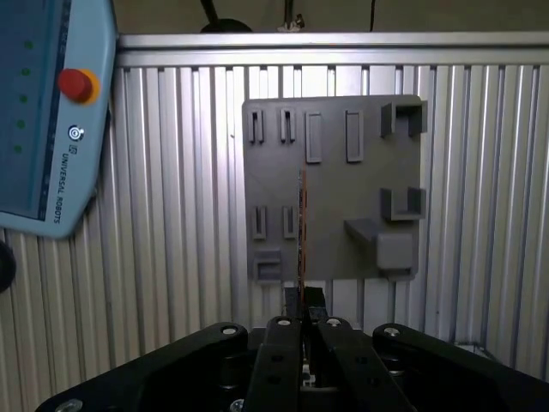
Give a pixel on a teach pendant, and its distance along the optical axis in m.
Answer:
(42, 112), 0.363 m

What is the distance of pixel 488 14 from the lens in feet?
3.91

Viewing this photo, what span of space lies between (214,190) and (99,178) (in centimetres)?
14.2

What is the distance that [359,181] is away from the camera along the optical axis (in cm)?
39.8

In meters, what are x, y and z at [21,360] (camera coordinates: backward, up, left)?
(-0.438, -0.196, 0.332)

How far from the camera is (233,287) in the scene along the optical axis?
1.380ft

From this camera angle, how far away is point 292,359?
0.298ft

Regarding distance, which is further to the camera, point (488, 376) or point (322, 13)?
point (322, 13)

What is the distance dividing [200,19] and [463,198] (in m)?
1.14

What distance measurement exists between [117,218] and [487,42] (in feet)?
1.58

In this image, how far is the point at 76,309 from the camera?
428 mm

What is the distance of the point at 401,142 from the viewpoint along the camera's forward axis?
0.39 m

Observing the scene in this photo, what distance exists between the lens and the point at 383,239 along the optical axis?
0.880 feet

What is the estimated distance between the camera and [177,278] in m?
0.42

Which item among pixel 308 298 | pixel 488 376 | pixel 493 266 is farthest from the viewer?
pixel 493 266

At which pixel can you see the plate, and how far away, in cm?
[343,188], 39.8 cm

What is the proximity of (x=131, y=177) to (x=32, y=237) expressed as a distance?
0.15 m

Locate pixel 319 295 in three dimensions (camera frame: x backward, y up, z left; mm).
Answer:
(-156, -40, -20)

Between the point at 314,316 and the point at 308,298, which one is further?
the point at 308,298
